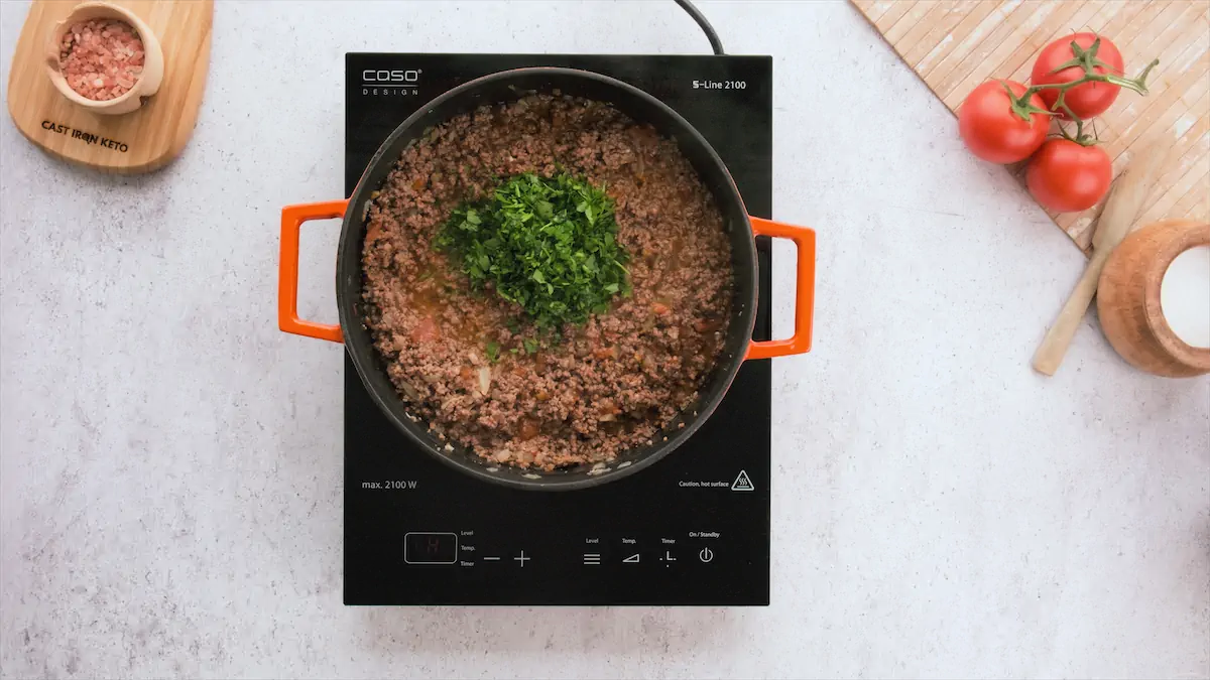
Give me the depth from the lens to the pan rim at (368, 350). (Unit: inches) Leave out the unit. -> 28.2
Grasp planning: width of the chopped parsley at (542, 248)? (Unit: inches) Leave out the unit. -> 4.5
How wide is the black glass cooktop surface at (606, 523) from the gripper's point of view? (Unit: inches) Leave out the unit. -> 10.9
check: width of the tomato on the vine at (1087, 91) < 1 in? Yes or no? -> No.
